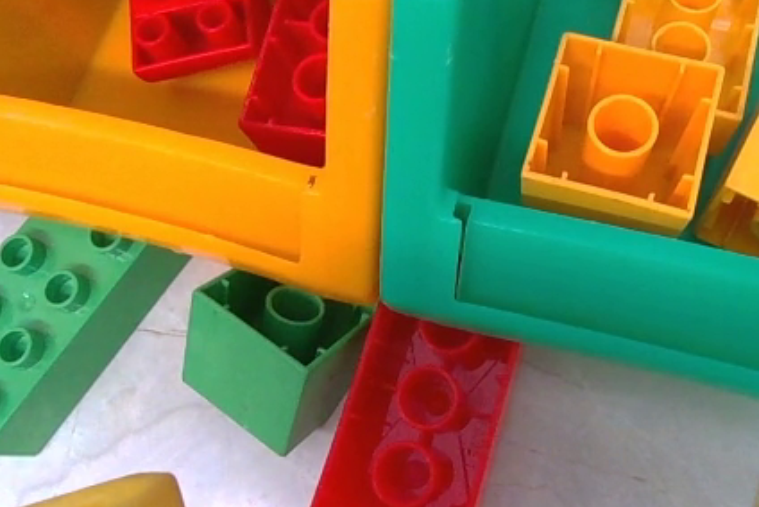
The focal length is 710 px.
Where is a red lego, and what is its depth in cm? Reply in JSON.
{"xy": [416, 439], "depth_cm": 14.4}
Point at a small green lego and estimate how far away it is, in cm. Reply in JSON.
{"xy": [274, 359], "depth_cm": 14.3}
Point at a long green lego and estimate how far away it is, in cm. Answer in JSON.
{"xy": [27, 332], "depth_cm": 15.8}
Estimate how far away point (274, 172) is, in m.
0.137
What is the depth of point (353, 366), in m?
0.160
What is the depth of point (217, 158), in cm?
13.9
